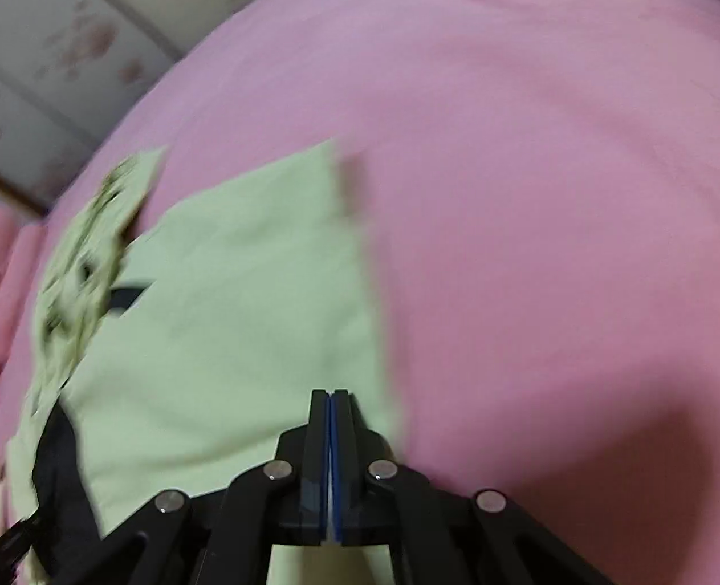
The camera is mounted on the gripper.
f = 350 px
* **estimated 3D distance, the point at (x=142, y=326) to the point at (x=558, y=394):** 19.3 centimetres
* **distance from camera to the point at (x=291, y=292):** 12.8 centimetres
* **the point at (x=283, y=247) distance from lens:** 14.0 centimetres
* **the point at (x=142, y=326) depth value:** 16.6 centimetres
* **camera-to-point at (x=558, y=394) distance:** 7.4 centimetres
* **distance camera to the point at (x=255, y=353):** 12.6 centimetres
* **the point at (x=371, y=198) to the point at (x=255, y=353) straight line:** 7.3 centimetres
